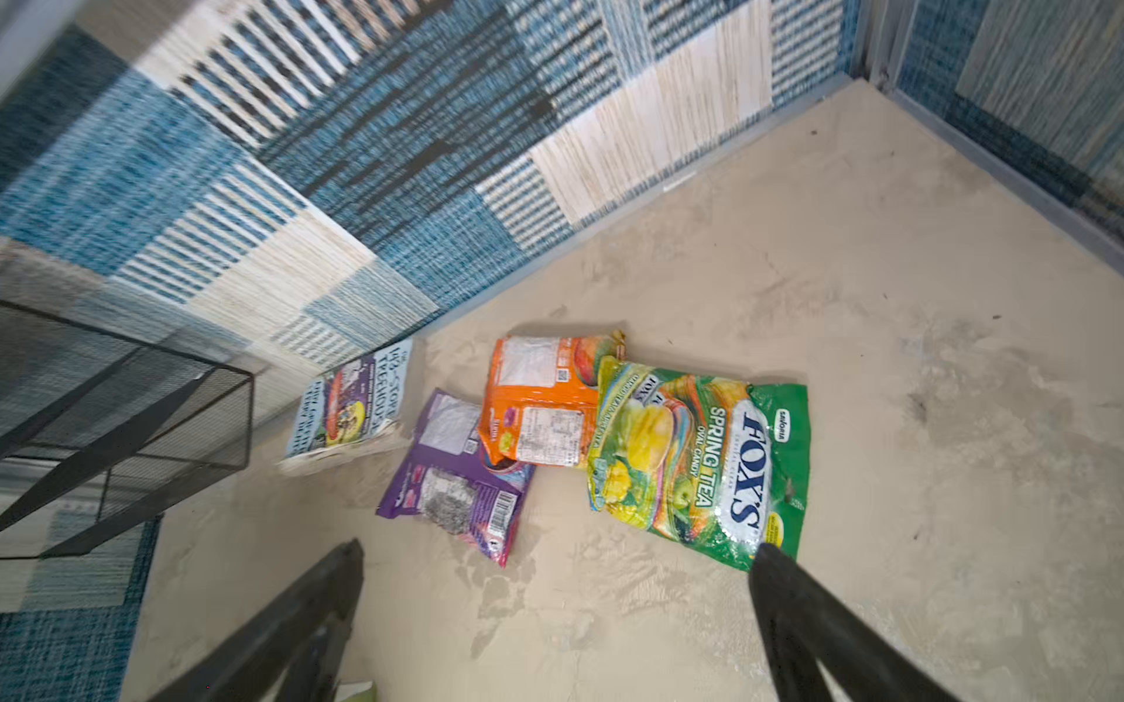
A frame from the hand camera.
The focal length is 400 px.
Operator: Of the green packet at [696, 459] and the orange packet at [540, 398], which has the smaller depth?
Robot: the green packet
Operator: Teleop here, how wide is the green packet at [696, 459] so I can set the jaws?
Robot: ~6.3 inches
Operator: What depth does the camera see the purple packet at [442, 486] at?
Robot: ~15.2 inches
